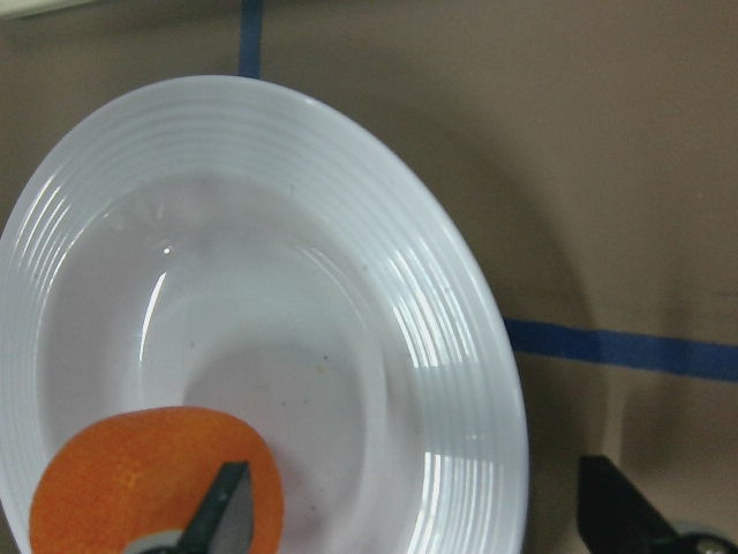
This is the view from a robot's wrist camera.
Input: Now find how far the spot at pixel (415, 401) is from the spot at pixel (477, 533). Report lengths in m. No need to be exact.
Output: About 0.04 meters.
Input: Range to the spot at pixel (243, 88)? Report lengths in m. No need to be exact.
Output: About 0.16 meters.
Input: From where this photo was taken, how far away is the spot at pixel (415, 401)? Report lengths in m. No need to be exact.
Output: About 0.15 meters.
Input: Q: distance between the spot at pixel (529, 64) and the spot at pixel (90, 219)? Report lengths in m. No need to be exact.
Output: About 0.17 meters.
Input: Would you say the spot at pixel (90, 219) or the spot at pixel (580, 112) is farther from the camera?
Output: The spot at pixel (90, 219).
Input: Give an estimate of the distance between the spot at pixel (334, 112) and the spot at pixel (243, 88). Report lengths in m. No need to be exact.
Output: About 0.03 meters.
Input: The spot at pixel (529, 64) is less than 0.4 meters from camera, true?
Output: Yes.
